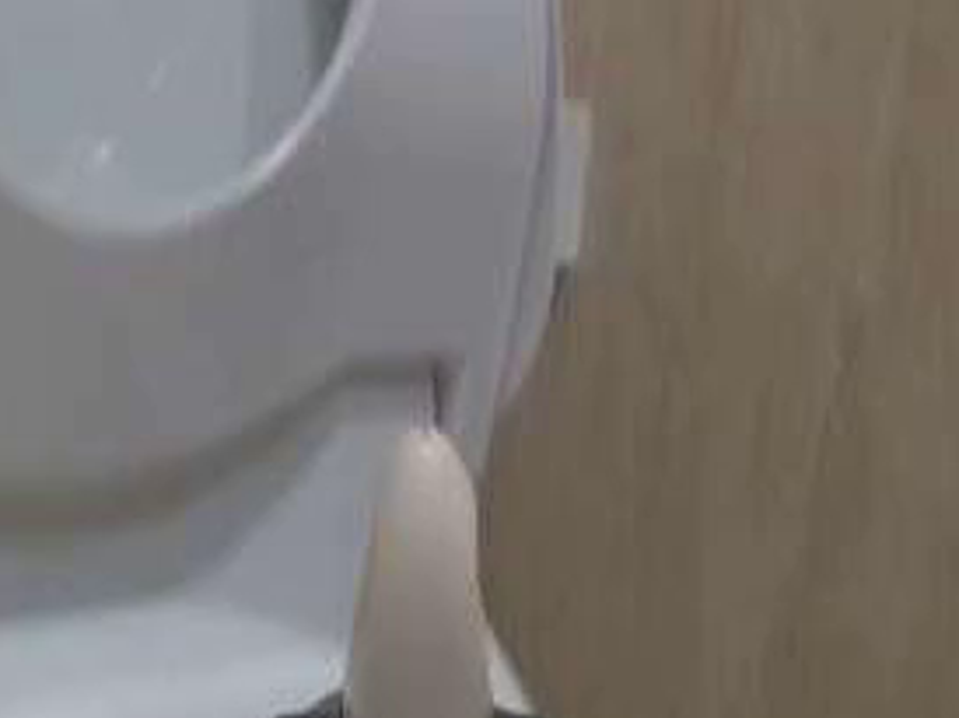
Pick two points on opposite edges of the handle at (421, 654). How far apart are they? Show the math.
Physical size ~ 2.2 cm
Edge pixels: (351, 654), (491, 654)
Size in the image = 491 - 351 = 140 px
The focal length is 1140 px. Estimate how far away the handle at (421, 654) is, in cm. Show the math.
Depth = focal length * physical size / size in the image = 1140 * 2.2 / 140 = 17.9 cm
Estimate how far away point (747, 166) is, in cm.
72.5
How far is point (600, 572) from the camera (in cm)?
81.1
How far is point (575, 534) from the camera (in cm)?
82.9
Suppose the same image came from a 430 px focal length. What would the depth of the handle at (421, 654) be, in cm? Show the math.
Depth = focal length * physical size / size in the image = 430 * 2.2 / 140 = 6.8 cm
